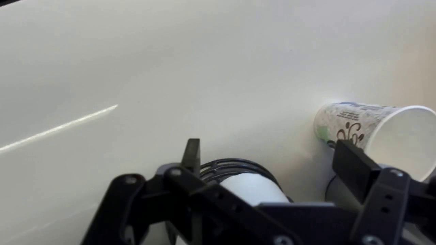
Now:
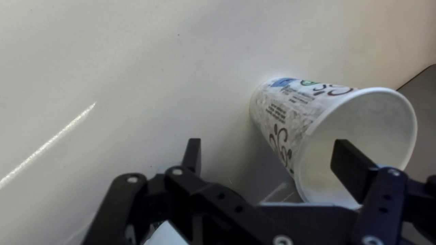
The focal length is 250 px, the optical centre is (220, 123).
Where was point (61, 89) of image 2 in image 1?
[208, 59]
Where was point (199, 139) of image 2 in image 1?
on the gripper
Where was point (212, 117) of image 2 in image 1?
[289, 116]
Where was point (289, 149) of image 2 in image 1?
[364, 135]
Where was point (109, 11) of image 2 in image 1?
[258, 22]
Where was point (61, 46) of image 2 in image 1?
[222, 33]
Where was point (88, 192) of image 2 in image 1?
[186, 139]
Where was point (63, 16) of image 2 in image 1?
[232, 16]
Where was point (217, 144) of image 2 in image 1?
[285, 138]
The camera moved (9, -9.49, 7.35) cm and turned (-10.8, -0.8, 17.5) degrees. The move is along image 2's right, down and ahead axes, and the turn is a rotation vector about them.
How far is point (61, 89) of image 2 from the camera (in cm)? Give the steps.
Same point in image 1: (208, 59)
Lens distortion: small
Without the rotation = (208, 59) rotated by (10.8, 0.8, -17.5) degrees = (183, 13)
Disparity in x = 183 - 61 = 122 px
Pixels from centre = 183 - 220 = -37 px
Depth = (focal length * move right - pixels from centre * move ahead) / disparity = (250 * 9 - (-37) * 7.35) / 122 = (2250 - (-271.95)) / 122 = 2521.95 / 122 = 20.7 cm
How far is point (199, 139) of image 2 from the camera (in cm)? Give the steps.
Same point in image 1: it moves with the camera, so can't triangulate
Depth by eye: about 15.4 cm
